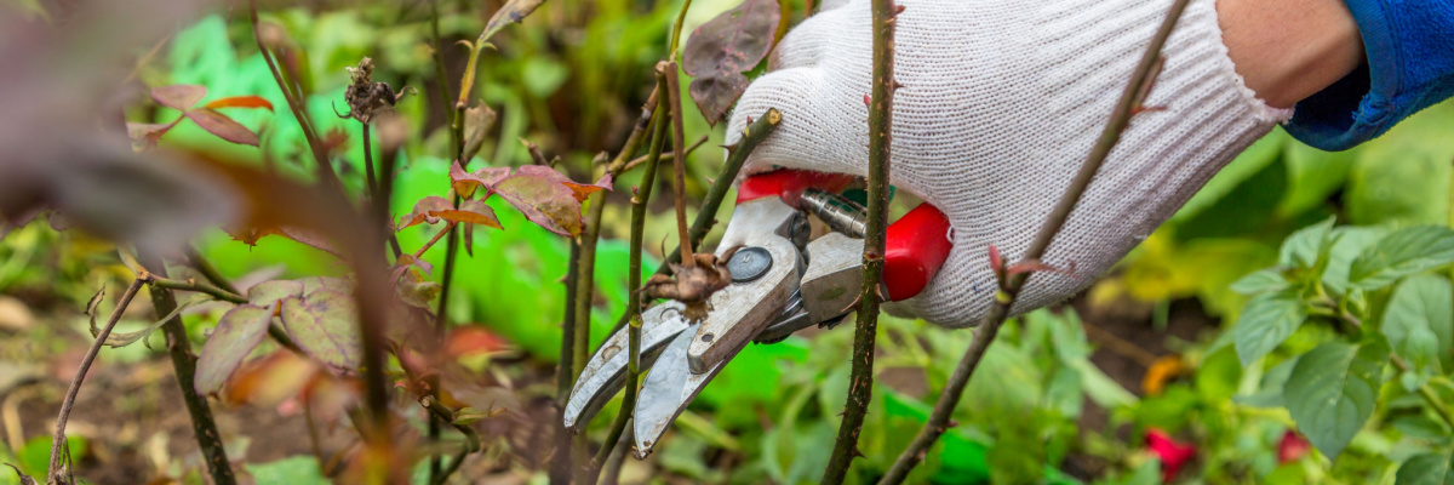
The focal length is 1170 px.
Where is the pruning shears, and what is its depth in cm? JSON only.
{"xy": [762, 294], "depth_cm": 37.4}
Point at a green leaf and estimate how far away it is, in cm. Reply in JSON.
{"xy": [1335, 392], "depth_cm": 42.8}
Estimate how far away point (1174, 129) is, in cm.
39.6
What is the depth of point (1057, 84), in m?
0.395
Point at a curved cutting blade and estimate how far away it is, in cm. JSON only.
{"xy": [617, 361], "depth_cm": 36.1}
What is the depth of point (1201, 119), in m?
0.396
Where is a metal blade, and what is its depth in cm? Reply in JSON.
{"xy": [668, 393], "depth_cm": 36.1}
